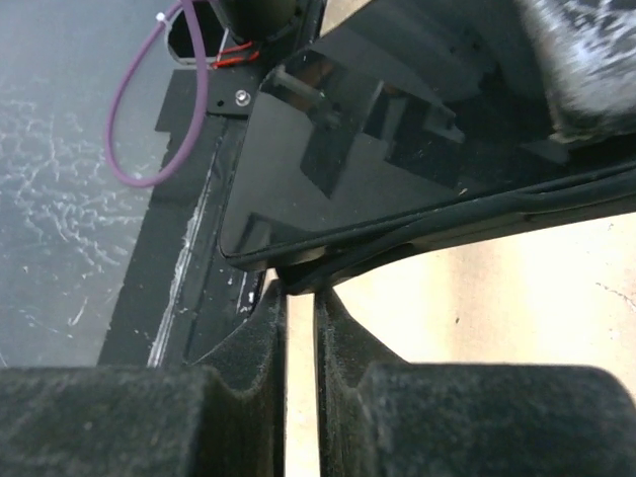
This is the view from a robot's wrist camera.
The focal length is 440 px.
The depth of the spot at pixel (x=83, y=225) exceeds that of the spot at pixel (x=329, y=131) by 0.262 m.
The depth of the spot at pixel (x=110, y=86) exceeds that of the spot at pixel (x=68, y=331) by 0.077 m.
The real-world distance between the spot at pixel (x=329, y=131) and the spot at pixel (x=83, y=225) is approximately 0.333 m.
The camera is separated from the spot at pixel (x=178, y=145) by 0.379 m.
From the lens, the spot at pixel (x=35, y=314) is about 0.354 m away.
